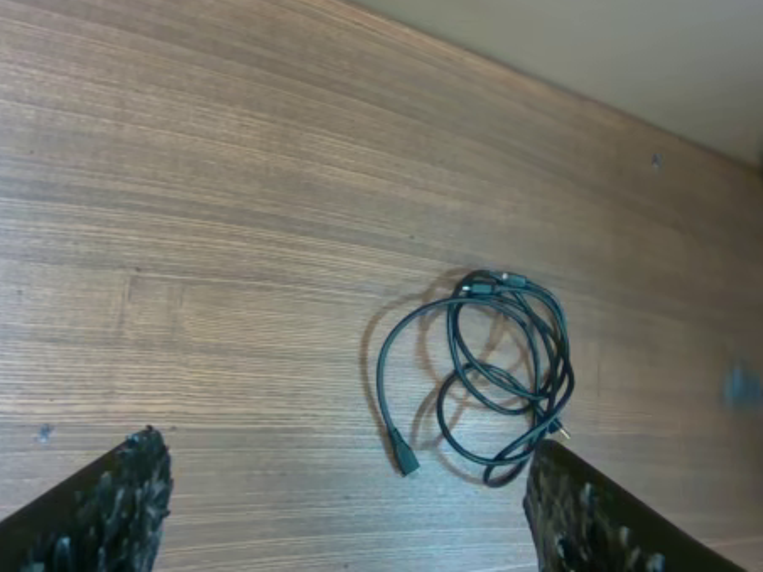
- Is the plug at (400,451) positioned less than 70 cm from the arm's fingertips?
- yes
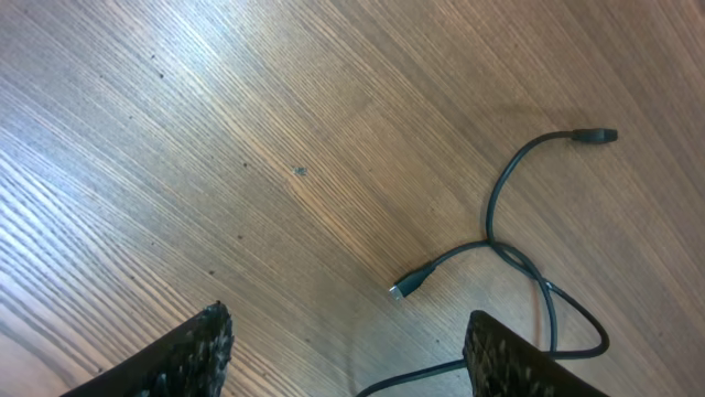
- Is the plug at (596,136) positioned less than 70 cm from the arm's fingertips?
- yes
